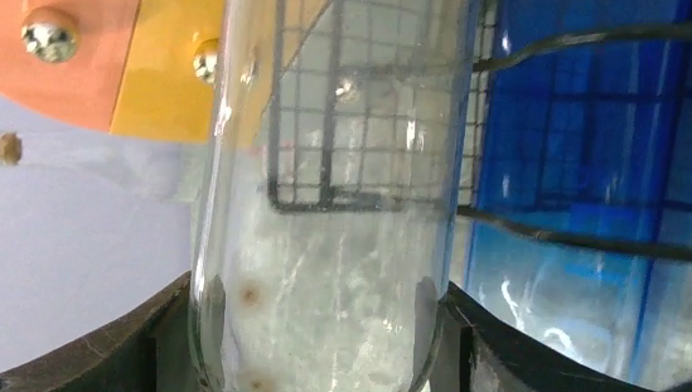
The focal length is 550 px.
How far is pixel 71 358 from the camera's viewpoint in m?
0.085

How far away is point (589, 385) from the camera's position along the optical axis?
7.0 cm

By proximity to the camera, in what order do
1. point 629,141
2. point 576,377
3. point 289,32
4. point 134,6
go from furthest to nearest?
point 134,6 > point 629,141 > point 289,32 > point 576,377

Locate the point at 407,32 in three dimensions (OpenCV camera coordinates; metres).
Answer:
(0.012, -0.031, 0.106)

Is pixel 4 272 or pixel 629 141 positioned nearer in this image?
pixel 629 141

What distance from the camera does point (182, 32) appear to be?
10.12 inches

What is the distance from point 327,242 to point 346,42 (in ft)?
0.124

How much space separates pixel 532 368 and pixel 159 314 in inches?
2.77

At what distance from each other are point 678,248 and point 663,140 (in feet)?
0.136

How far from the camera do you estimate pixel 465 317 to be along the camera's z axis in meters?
0.105

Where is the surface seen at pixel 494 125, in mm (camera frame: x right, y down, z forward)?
(52, -24, 191)

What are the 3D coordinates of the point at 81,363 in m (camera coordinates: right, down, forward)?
(-0.040, 0.026, 0.082)

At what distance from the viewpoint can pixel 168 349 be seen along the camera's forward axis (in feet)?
0.333

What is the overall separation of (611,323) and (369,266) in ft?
0.560

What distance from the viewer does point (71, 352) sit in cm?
8.8

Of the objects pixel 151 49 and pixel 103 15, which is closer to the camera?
pixel 103 15

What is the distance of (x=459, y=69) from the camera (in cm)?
11.3

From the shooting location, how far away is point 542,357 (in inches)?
3.39

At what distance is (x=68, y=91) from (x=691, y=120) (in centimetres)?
29.1

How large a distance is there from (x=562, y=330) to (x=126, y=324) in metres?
0.213

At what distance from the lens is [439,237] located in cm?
11.3

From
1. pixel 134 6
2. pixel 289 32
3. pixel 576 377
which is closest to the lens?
pixel 576 377

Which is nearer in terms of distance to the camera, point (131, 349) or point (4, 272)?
point (131, 349)
